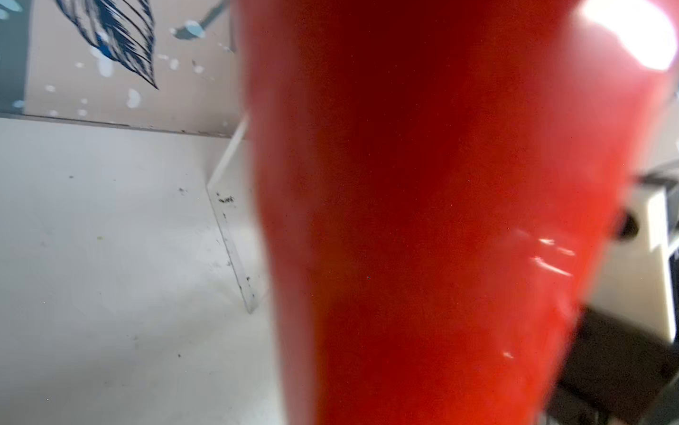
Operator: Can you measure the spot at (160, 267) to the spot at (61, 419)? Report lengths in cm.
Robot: Around 14.5 cm.
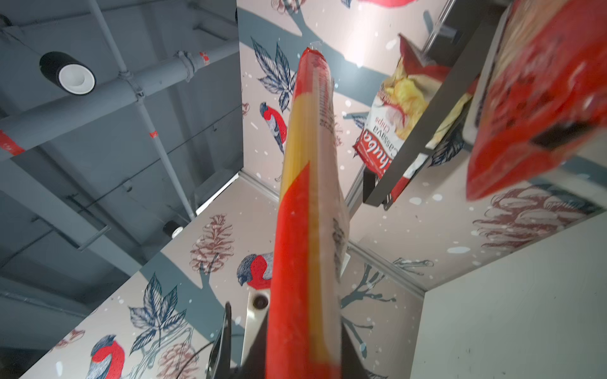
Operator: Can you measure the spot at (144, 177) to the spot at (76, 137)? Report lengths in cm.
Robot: Around 83.7 cm.
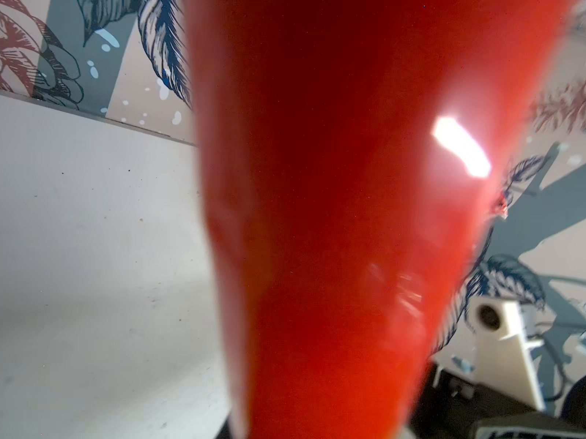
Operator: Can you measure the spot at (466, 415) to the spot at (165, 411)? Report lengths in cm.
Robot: Around 29.0 cm.
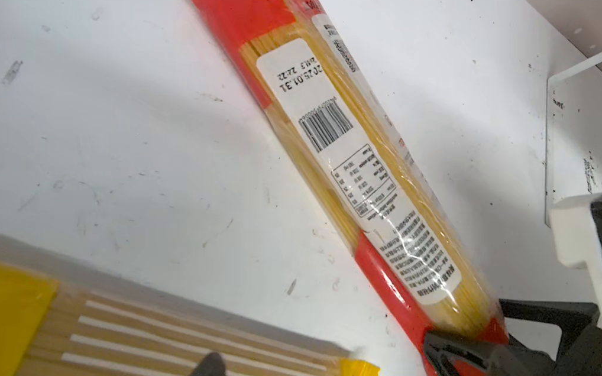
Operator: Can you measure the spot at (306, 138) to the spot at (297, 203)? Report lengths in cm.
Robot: Around 3.8 cm.
